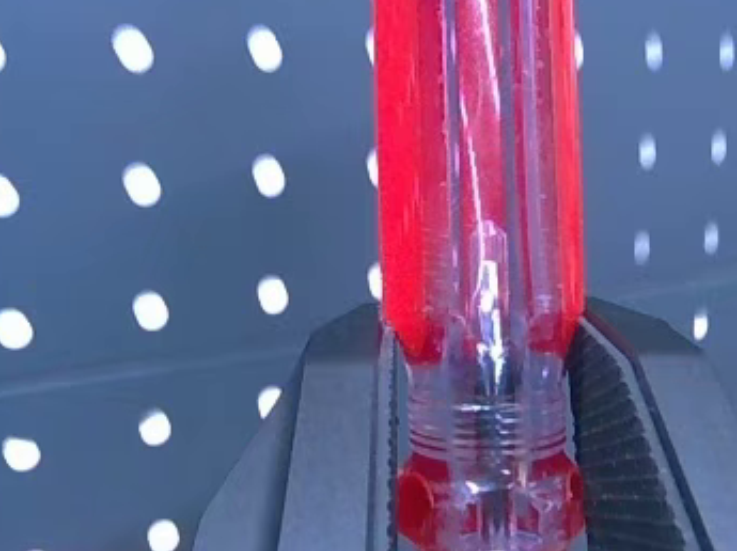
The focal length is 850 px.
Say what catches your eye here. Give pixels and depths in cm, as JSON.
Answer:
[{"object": "red-handled screwdriver", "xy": [477, 54], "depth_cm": 9.1}]

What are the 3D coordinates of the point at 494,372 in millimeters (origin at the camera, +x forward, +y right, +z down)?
(93, 14, 11)

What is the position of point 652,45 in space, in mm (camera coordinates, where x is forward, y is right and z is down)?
(195, 68, -55)

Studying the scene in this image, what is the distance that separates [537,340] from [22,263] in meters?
0.104

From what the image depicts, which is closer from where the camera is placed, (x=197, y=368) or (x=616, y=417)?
(x=616, y=417)

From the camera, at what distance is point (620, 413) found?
7.8cm

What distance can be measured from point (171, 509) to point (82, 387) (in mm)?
34

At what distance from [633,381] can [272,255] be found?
0.351 feet

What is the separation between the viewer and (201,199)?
166 mm

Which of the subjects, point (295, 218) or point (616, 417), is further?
point (295, 218)

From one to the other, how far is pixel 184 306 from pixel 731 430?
0.394ft

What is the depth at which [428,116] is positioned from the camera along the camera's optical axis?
93mm

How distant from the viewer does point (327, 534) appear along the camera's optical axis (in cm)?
6.3

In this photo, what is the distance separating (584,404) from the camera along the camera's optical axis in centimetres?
9.3

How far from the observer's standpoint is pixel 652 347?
84mm

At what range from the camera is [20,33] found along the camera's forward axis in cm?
14.7

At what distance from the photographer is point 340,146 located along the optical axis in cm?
17.4

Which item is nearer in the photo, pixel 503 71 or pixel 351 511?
pixel 351 511
